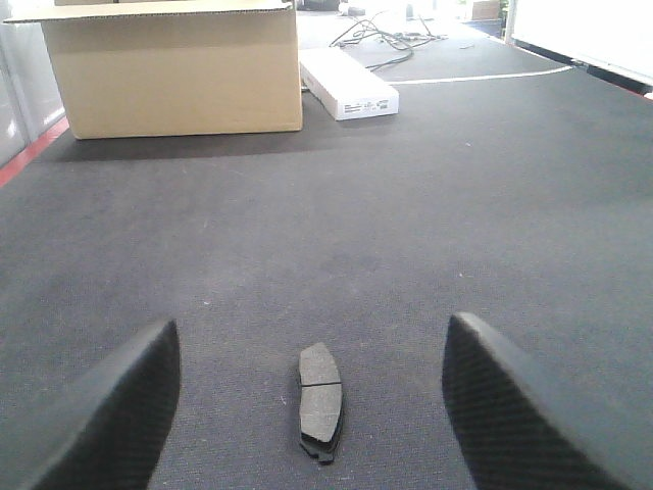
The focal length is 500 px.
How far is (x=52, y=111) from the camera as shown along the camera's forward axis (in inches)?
45.14

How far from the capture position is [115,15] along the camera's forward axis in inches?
33.55

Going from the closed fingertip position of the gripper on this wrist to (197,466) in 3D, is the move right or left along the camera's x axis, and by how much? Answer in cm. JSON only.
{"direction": "left", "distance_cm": 8.5}

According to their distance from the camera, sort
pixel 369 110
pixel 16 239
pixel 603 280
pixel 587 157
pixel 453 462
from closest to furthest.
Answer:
pixel 453 462 < pixel 603 280 < pixel 16 239 < pixel 587 157 < pixel 369 110

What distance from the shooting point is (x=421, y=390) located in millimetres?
418

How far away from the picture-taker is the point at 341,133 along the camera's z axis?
0.998m

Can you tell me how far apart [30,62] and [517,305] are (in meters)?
1.067

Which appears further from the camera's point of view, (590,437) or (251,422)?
(251,422)

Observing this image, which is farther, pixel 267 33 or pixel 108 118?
pixel 108 118

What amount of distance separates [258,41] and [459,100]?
1.640 feet

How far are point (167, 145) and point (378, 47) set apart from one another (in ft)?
3.506

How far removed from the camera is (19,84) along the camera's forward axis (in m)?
1.042

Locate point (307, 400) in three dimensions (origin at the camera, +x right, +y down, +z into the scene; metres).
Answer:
(-0.005, 0.141, 0.398)

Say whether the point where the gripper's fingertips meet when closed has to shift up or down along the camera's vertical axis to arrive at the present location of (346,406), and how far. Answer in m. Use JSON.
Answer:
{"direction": "down", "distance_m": 0.119}

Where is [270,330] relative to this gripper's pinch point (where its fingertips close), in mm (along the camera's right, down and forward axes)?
(-43, 75, 370)

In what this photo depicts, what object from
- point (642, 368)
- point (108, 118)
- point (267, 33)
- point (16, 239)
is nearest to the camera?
point (642, 368)

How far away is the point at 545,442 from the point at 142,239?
637 mm

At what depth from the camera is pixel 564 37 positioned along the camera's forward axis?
4.896 feet

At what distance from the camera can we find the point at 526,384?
0.087 metres

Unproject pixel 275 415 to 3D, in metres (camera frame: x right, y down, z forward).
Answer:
(-0.031, 0.154, 0.402)

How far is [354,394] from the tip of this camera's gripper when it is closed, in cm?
31.9

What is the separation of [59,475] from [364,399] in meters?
0.373

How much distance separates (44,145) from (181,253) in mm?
587

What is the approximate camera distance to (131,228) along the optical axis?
0.687 metres

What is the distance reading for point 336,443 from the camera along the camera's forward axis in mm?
375

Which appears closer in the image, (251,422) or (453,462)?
(453,462)

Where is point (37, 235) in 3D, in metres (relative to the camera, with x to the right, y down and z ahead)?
(-0.370, 0.018, 0.680)
